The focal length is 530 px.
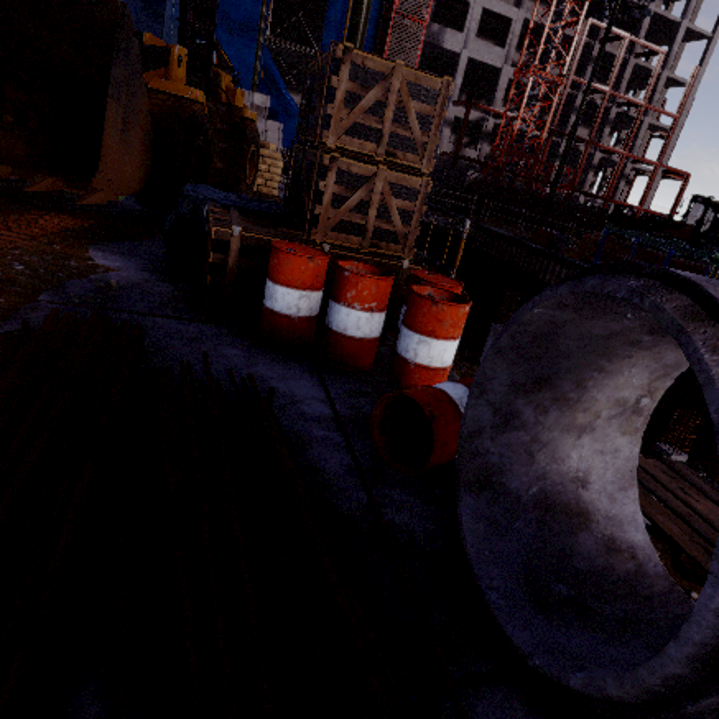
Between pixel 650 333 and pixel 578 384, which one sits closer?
pixel 650 333

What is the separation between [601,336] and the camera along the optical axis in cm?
255

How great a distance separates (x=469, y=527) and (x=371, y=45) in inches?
1842

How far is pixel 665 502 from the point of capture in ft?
13.6

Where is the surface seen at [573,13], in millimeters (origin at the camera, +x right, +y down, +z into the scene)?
(19925, -31651, 50490)

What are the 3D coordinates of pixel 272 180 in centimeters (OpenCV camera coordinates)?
(-259, -536, 1670)

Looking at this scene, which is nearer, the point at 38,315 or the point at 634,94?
the point at 38,315

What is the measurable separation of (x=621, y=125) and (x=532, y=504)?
66908 mm

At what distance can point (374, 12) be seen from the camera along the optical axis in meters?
41.6

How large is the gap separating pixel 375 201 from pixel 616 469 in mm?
3851

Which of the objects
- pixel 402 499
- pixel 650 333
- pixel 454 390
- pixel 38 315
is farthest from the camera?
pixel 38 315

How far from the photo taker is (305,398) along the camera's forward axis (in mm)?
4190

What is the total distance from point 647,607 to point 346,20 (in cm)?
4651

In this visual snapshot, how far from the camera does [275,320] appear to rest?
511 cm

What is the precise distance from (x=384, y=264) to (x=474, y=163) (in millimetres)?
47852

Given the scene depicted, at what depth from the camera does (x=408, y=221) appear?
6037 millimetres

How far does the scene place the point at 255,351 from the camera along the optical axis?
4.91 meters

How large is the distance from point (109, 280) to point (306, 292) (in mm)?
2176

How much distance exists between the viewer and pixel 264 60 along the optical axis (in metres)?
41.2

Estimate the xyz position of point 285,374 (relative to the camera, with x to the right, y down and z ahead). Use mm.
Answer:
(-623, 146, 4563)

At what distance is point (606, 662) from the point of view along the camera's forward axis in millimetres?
1942

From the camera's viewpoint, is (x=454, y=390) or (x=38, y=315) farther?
(x=38, y=315)

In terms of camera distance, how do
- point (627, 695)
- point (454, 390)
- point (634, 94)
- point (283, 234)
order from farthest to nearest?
point (634, 94) > point (283, 234) > point (454, 390) > point (627, 695)
